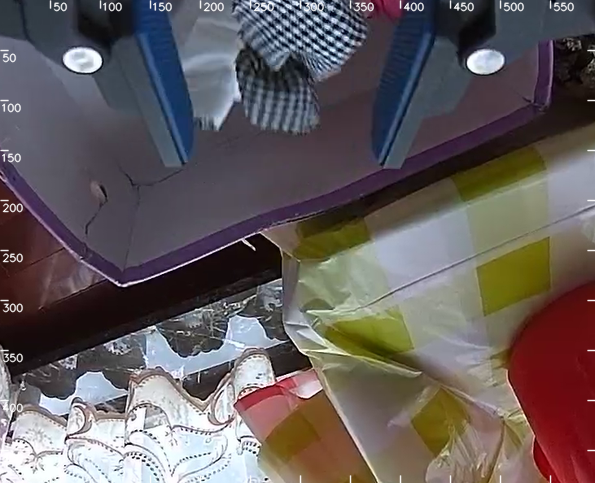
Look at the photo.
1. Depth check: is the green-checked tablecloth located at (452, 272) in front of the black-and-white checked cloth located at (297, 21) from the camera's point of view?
no
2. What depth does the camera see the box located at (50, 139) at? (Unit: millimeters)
298
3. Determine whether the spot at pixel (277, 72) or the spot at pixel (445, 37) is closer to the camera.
spot at pixel (445, 37)
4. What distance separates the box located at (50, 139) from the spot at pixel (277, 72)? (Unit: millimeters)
180
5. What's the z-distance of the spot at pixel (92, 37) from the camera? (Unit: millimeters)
73
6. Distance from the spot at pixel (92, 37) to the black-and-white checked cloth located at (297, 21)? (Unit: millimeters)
129
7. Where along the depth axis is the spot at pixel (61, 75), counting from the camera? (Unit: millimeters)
322
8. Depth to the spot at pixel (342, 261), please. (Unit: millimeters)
289
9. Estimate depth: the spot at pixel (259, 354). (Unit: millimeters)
1035
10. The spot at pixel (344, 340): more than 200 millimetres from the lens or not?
yes
